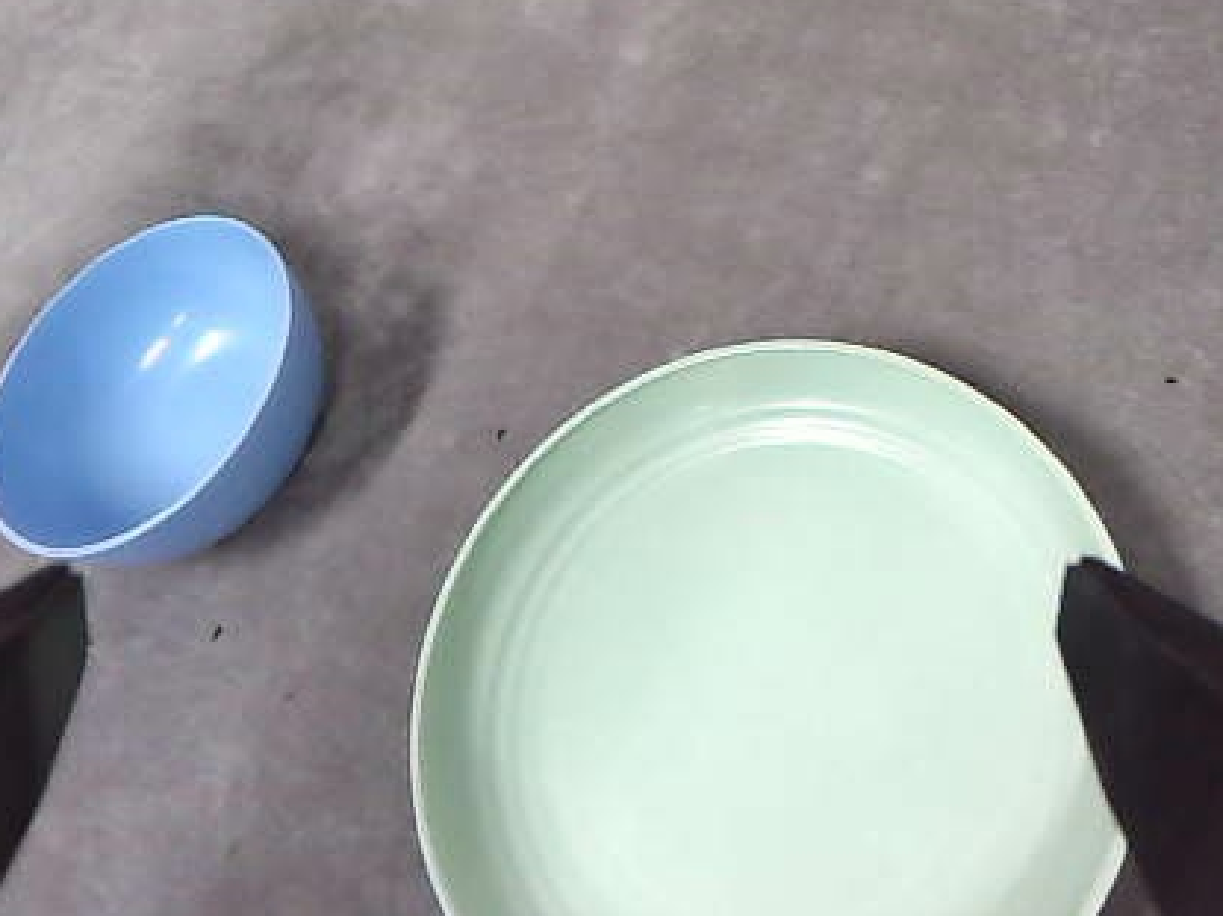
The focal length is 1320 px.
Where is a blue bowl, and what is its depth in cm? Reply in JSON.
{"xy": [157, 393], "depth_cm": 53.1}
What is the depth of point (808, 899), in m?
0.336
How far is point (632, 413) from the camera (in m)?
0.406
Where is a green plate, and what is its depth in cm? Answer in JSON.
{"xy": [747, 737], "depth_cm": 36.2}
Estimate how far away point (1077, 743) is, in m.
0.324
